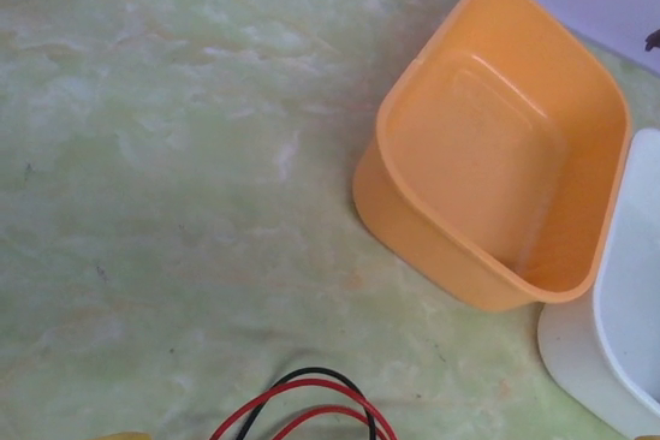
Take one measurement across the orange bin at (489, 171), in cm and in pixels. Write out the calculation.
Physical size ≈ 16.1 cm
Edge pixels: (401, 77), (604, 237)
Size in the image = √((604 − 401)² + (237 − 77)²) = 258 px
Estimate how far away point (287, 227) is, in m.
0.278
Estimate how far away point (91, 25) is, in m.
0.264
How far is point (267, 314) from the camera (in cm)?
25.5
